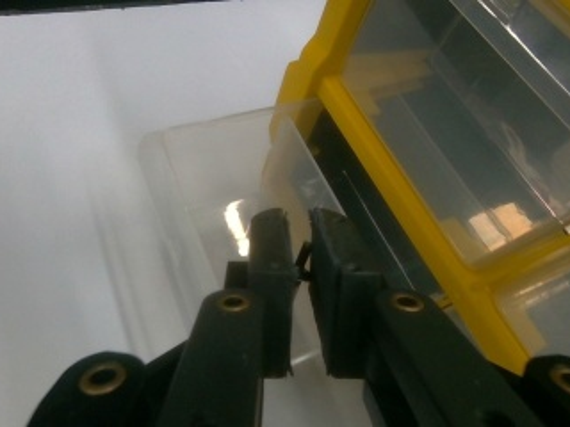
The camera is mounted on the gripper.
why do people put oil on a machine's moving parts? it cuts down friction so the parts move smoothly and wear out more slowly.
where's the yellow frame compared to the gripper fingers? it's to the right of the gripper fingers, running diagonally up and down.
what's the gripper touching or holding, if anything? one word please drawer
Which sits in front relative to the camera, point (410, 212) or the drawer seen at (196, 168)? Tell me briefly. point (410, 212)
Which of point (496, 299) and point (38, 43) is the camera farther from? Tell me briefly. Point (38, 43) is the farther one.
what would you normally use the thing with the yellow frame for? storing small items
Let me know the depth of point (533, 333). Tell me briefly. Somewhere near 14.9 cm.
